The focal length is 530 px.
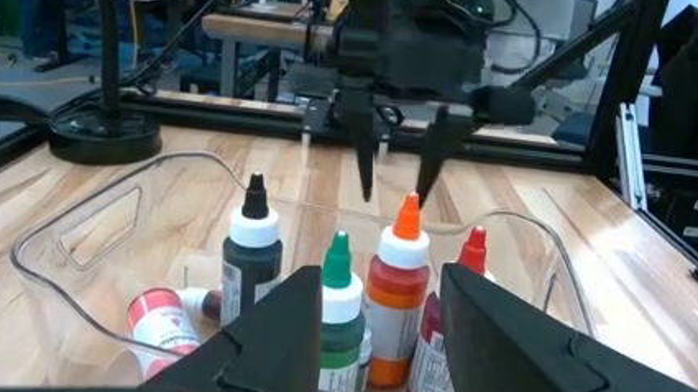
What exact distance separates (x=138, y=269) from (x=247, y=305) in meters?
0.148

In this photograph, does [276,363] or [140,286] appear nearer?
[276,363]

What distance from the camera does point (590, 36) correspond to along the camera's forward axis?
0.734m

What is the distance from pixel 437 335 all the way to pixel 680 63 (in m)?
2.341

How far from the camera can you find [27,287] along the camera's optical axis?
1.223 ft

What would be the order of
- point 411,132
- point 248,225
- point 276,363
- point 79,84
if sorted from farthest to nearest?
1. point 79,84
2. point 411,132
3. point 248,225
4. point 276,363

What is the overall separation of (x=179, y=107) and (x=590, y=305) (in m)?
0.599

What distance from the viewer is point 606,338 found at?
1.349 feet

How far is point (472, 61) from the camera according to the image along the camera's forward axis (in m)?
0.345

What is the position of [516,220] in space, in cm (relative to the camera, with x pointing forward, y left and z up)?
(60.2, -18.8, -2.8)

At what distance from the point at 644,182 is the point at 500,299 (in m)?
0.742

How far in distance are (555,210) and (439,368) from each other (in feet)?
1.374

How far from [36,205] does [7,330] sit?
0.189 metres

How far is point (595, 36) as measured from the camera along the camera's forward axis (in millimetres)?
732

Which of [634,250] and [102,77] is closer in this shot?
[634,250]

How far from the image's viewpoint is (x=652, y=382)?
61 mm

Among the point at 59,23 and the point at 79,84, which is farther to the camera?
the point at 59,23

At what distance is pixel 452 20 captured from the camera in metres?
0.332

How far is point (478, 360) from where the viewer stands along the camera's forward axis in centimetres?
8.5

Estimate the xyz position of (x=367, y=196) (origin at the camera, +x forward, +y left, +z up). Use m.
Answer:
(0.435, -0.014, 0.000)

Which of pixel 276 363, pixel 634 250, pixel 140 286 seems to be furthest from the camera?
pixel 634 250

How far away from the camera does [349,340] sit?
0.252 meters

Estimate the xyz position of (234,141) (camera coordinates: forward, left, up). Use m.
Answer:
(0.725, 0.158, 0.074)
